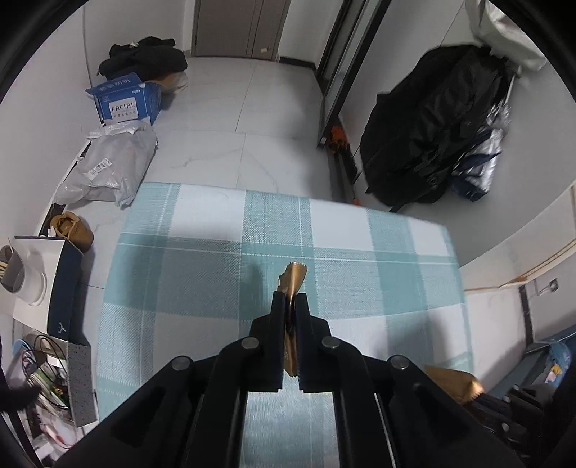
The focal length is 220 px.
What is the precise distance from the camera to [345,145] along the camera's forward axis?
87.6 centimetres

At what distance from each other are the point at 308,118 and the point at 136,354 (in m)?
1.229

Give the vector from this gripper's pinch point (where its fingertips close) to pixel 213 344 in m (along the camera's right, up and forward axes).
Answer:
(-0.058, -0.043, 0.025)

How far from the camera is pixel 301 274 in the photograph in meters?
0.119

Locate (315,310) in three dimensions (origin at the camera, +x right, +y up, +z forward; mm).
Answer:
(25, -57, 188)

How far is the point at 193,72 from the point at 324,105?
3.368ft

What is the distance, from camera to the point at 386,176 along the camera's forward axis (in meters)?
0.414

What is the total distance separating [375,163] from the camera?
1.470 ft

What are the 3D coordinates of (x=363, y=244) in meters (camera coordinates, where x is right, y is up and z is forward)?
(0.083, 0.001, 0.230)

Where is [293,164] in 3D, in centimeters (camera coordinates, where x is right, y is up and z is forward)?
(2.4, 32.5, 85.0)

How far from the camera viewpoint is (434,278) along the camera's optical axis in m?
0.233

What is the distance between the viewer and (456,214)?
37.7 cm

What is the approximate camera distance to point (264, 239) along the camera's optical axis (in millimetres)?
206

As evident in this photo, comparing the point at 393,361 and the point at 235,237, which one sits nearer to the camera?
the point at 393,361

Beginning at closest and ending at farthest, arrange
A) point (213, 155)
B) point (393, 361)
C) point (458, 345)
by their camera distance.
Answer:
1. point (393, 361)
2. point (458, 345)
3. point (213, 155)

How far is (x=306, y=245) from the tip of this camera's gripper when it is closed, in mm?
91

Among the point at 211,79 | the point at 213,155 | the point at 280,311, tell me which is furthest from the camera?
the point at 211,79

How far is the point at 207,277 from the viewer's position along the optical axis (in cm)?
17.8

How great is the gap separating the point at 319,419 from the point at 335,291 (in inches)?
4.72

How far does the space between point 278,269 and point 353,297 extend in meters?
0.076

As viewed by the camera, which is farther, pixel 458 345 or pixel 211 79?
pixel 211 79

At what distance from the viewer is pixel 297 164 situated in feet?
2.808

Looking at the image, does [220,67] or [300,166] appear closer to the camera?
[300,166]

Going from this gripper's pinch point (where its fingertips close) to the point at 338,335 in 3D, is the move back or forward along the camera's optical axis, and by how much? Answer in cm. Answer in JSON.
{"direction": "forward", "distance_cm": 5.1}

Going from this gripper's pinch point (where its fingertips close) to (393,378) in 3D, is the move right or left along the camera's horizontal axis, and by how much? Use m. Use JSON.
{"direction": "right", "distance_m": 0.036}

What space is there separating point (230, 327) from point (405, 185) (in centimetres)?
40.1

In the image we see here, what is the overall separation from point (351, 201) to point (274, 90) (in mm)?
961
